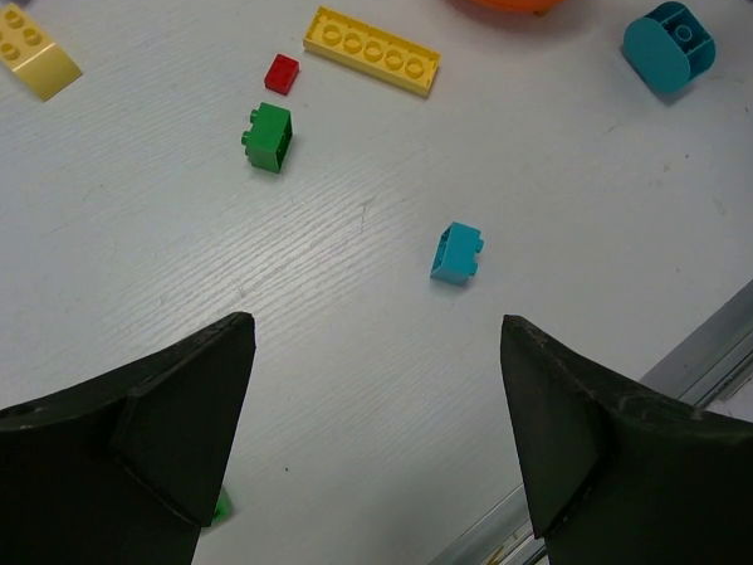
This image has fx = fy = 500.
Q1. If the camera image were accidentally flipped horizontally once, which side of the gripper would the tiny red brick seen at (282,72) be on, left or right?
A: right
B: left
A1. A

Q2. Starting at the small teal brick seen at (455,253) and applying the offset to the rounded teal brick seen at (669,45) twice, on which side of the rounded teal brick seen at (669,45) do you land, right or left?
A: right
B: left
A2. A

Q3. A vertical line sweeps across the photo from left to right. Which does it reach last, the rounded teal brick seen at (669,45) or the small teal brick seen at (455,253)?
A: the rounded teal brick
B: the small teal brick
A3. A

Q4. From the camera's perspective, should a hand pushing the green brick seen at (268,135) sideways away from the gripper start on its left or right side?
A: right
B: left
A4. A

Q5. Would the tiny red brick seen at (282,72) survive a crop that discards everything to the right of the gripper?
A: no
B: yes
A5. B

